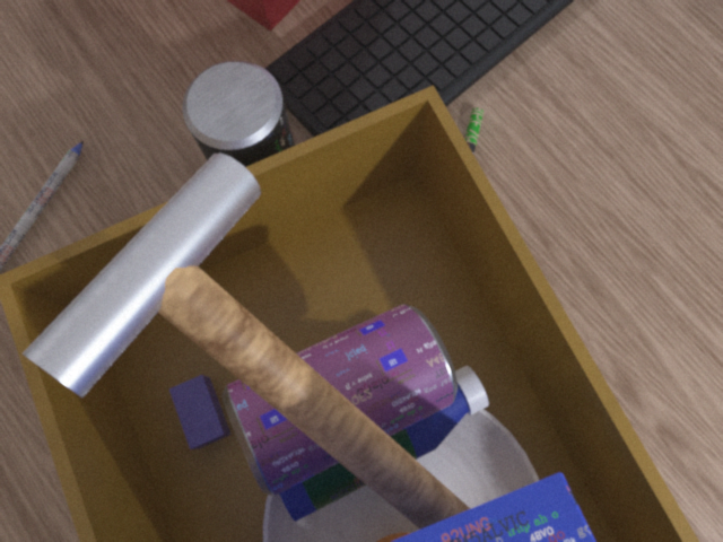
viewer distance to the can at (x=368, y=373) - 13 in
the block at (x=199, y=412) z-depth - 17 in
the surface at (x=292, y=157) depth (from camera) - 15 in
true distance the can at (x=368, y=373) to the block at (x=199, y=412) - 7 in
the battery at (x=473, y=128) or the surface at (x=231, y=418) in front - the surface at (x=231, y=418)
